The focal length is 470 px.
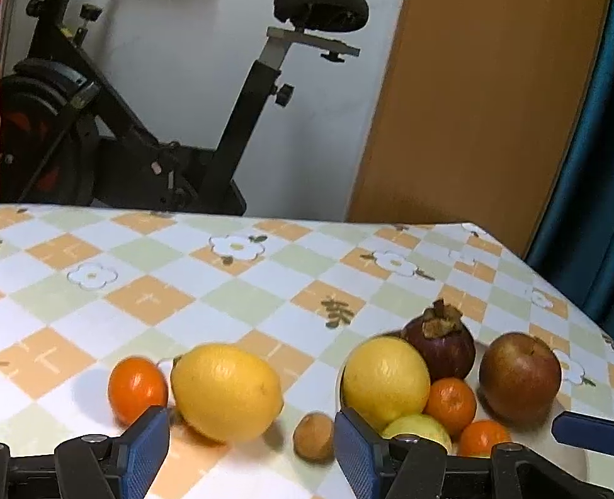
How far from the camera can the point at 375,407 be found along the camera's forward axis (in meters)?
0.263

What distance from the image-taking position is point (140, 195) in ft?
3.700

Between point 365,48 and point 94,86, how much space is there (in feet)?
2.327

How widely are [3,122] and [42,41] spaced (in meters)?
0.247

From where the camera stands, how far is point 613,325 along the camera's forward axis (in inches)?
22.29

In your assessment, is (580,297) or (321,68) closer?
(580,297)

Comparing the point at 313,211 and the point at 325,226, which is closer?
the point at 325,226

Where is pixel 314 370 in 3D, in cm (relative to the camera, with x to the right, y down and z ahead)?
(0.6, 8.7, 33.3)

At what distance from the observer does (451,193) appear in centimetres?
72.5

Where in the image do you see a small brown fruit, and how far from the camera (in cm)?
(314, 436), 25.1 cm

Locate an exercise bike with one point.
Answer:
(144, 131)

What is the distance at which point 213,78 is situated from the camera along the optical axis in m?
1.260

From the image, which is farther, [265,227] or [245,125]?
[245,125]

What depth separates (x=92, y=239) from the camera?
42.2 cm

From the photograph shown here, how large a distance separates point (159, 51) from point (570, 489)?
1.407 meters

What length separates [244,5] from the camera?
1.171 metres

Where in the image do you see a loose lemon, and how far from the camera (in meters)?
(227,399), 0.231 meters

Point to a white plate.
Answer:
(567,459)

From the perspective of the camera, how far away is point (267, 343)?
13.67 inches

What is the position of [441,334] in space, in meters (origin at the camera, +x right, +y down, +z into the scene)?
(0.093, 0.056, 0.309)

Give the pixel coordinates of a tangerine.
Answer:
[136,389]

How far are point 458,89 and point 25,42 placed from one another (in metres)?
1.287
